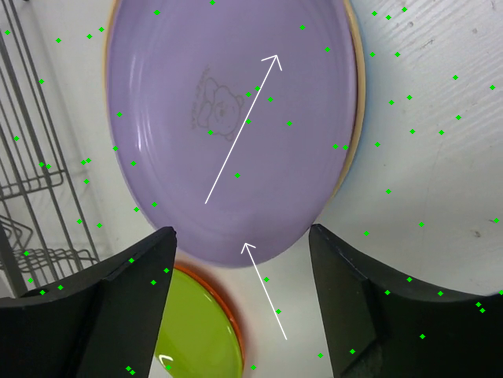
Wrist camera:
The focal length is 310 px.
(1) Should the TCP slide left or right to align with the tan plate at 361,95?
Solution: right
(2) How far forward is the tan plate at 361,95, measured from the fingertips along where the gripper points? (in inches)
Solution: 2.4 inches
